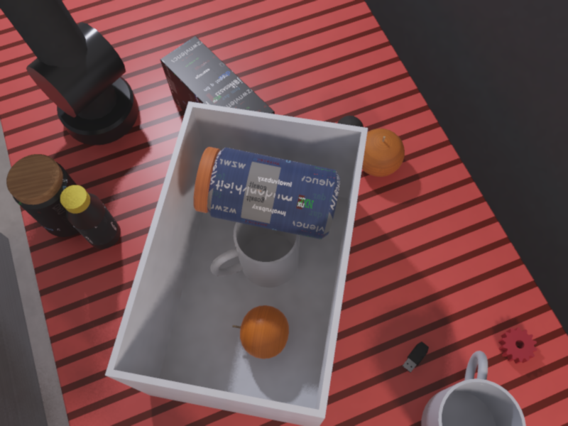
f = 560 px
<question>distance camera the jar @ (266, 192)
Answer in centimetres.</question>
<answer>57.4</answer>
<question>I'd like the distance from the camera to the mug @ (473, 401). Answer in centimetres.</question>
<answer>64.5</answer>
<question>I want to know how far the mug @ (473, 401) is from point (73, 25). Answer in centimetres.</question>
<answer>64.6</answer>
